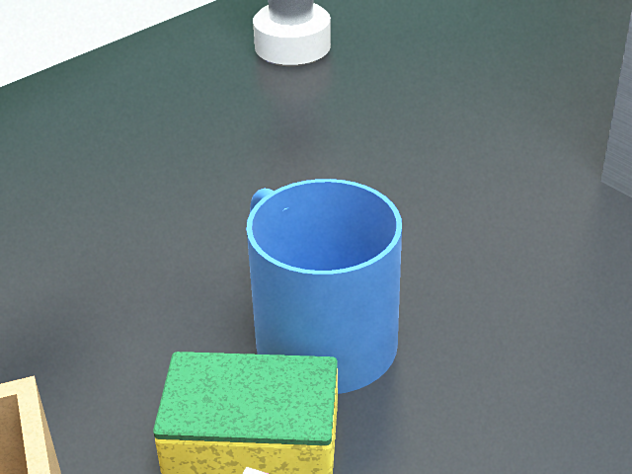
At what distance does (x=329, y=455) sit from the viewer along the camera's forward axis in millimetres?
543

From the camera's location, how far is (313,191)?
620mm

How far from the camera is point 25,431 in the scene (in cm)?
49.3

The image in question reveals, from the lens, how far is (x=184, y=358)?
582 millimetres

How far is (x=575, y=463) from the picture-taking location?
564mm

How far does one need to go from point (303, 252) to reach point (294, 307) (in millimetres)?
83

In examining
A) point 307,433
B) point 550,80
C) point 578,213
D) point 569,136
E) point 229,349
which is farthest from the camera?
point 550,80

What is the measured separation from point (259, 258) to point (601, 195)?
31.0 centimetres

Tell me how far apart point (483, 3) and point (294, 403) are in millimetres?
582

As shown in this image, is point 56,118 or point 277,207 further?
point 56,118

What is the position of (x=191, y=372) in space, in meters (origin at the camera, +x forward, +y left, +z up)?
(0.573, 0.070, -0.076)

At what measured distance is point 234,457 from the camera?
0.548m

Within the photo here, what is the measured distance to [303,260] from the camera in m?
0.651

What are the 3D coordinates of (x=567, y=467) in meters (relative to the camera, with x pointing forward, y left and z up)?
(0.562, -0.137, -0.126)

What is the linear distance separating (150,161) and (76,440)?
0.282 meters

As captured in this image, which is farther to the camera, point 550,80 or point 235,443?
point 550,80

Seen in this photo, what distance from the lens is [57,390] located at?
2.019ft
